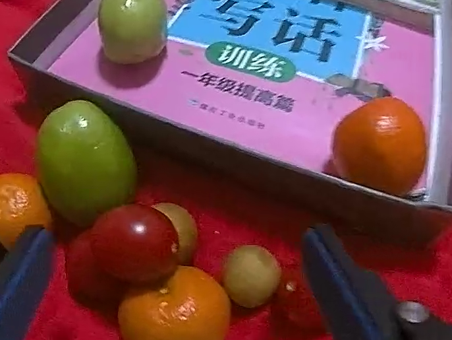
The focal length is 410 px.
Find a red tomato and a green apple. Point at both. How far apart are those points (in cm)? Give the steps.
Red tomato: at (134, 239), depth ≈ 12.9 cm
Green apple: at (134, 16), depth ≈ 19.7 cm
Gap across the image ≈ 9.2 cm
Depth gap = 19.7 - 12.9 = 6.8 cm
Distance = sqrt(gap across the image^2 + depth gap^2) = sqrt(9.2^2 + 6.8^2) = 11.4 cm
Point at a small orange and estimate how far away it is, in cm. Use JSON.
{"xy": [174, 326], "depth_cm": 12.5}
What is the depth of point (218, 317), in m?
0.13
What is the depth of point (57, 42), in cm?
22.7
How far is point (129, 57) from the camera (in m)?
0.20
